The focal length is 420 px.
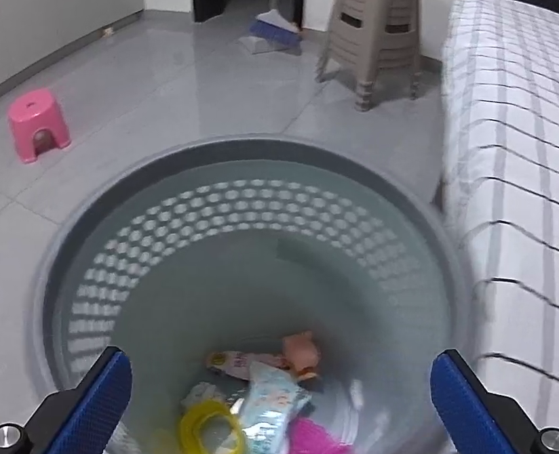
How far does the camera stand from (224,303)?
0.402m

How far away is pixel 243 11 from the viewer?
2800 mm

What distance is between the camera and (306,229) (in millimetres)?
353

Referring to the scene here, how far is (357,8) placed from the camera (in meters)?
1.565

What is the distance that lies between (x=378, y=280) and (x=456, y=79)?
291mm

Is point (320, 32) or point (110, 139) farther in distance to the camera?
point (320, 32)

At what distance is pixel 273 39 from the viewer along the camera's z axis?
2.164 m

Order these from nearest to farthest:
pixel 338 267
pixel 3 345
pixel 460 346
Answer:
pixel 460 346, pixel 338 267, pixel 3 345

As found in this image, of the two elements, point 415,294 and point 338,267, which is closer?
point 415,294

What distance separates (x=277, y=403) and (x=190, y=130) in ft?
4.679

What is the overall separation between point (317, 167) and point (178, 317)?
18.8cm

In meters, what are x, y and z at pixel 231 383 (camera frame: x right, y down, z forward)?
(-0.052, 0.168, 0.423)

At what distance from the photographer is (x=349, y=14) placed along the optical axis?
63.88 inches

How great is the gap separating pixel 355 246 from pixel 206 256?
0.430 feet

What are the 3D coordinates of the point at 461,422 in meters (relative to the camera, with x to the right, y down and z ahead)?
(0.045, 0.048, 0.087)

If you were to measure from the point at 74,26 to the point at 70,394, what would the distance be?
110.71 inches

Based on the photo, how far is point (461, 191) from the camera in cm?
29.3

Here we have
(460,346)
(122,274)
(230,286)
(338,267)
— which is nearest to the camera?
(460,346)

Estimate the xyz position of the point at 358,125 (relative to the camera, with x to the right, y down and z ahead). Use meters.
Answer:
(0.337, -0.435, 1.720)

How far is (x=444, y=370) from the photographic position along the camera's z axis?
10.1 centimetres

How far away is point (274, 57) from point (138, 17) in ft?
4.339

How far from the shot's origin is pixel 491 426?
0.074 meters

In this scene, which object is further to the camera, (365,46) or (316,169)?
(365,46)
